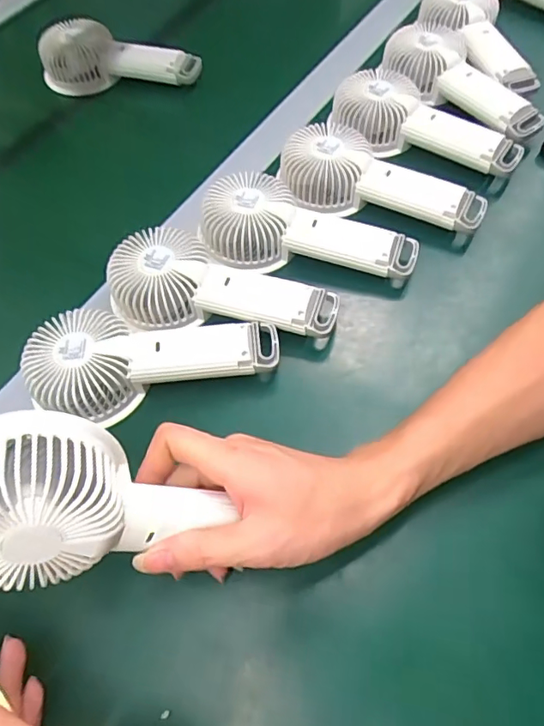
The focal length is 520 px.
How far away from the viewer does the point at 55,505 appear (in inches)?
9.08

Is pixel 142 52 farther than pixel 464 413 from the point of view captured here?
Yes

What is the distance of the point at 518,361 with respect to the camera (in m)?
0.323

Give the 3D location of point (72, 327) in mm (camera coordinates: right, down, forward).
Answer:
(-140, -25, 366)

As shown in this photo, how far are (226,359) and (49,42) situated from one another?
0.434 meters

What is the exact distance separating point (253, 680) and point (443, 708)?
0.342ft

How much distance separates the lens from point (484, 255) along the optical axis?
0.440 m

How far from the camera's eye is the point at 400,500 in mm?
289

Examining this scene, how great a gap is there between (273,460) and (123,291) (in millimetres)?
186

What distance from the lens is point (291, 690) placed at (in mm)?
293

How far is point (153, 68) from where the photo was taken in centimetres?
54.7

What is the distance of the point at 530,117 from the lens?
48.1 centimetres

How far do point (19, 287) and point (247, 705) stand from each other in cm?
117.0

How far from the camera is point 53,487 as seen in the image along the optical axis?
9.17 inches

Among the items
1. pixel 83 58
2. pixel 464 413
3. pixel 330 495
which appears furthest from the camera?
pixel 83 58

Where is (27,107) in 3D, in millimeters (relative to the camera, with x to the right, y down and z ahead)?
(-431, -449, 915)

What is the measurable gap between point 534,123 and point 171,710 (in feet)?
1.790

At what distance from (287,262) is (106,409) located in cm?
18.5

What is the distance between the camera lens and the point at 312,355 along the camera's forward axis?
0.396 m

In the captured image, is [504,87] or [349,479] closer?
[349,479]

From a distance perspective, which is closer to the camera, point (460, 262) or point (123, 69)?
point (460, 262)

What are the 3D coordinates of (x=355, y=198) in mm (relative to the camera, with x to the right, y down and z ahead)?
(72, -142, 450)

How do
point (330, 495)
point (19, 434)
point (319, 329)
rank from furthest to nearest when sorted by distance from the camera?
point (319, 329) → point (330, 495) → point (19, 434)
